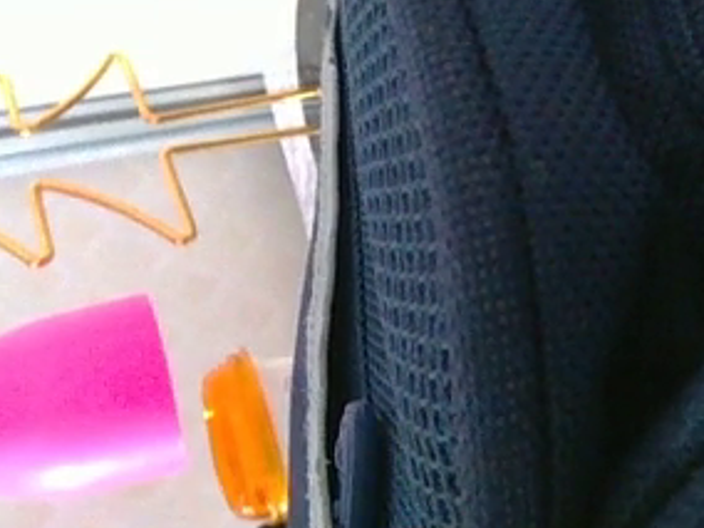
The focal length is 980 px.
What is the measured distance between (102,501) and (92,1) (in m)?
0.35

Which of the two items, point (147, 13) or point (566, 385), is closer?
point (566, 385)

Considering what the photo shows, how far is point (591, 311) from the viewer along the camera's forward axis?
0.07 meters

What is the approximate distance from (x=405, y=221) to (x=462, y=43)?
0.01 m

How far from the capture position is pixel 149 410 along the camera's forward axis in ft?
1.48

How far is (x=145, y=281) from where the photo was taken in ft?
2.60

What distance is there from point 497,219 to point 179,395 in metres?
0.73

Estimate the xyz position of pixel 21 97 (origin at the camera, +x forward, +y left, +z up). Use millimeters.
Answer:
(761, 240, 124)

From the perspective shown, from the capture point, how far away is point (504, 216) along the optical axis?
6.5 centimetres

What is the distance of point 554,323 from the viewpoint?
0.209ft

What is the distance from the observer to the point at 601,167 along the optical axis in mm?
68

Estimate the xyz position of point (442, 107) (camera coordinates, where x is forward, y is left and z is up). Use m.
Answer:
(0.068, -0.006, 0.011)

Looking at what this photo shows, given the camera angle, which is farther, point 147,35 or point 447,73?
point 147,35

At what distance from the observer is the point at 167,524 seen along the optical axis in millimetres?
747

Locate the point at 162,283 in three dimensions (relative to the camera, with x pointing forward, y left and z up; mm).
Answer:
(794, 143, -14)

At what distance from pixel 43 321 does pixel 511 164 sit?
1.410 ft

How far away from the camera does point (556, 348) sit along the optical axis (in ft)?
0.21

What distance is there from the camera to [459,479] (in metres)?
0.07

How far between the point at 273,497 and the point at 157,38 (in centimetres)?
35.9

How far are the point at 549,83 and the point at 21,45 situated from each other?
0.67m
